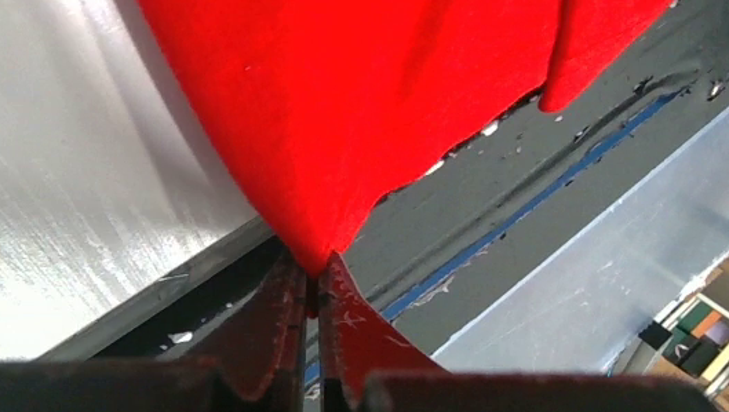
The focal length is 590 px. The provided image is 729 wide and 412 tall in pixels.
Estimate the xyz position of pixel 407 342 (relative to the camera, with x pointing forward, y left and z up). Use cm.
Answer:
(8.9, -0.6, -2.0)

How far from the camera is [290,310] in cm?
10.0

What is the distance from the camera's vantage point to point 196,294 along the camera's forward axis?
0.148m

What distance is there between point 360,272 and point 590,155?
0.422 feet

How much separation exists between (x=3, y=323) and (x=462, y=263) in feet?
0.544

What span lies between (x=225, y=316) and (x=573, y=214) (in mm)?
194

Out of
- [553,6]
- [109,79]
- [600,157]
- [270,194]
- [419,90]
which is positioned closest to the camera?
[109,79]

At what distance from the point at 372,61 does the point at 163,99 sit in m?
0.048

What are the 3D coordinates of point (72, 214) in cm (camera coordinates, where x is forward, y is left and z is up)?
(10.9, 5.6, -0.2)

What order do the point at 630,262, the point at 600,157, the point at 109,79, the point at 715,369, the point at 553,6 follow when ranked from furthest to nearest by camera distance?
the point at 715,369, the point at 630,262, the point at 600,157, the point at 553,6, the point at 109,79

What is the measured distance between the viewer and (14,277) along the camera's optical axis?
10.9 centimetres

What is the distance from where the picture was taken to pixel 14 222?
0.102 m

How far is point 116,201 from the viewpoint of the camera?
0.114 m

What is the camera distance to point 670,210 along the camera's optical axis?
42.5 cm

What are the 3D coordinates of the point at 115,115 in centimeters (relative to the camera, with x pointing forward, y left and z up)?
(10.3, 4.5, 1.6)

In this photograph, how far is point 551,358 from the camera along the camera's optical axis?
457 millimetres

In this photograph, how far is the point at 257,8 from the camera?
0.104m

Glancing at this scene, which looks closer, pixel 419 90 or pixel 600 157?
pixel 419 90

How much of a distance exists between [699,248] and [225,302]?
0.584 m

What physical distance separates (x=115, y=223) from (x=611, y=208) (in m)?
0.275

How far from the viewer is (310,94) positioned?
0.122 metres

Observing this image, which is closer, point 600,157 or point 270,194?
point 270,194

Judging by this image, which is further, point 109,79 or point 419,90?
point 419,90
